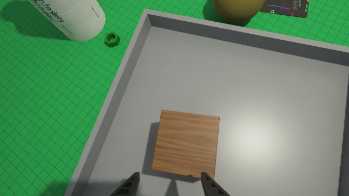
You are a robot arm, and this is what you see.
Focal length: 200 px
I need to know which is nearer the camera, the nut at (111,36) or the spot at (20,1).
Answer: The nut at (111,36)
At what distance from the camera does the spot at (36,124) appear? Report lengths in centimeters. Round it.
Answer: 23 cm
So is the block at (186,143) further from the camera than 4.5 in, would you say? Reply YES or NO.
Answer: YES
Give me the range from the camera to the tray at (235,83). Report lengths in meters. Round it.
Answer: 0.22 m
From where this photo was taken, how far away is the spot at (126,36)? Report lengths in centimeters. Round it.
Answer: 26 cm
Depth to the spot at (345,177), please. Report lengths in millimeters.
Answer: 176 mm
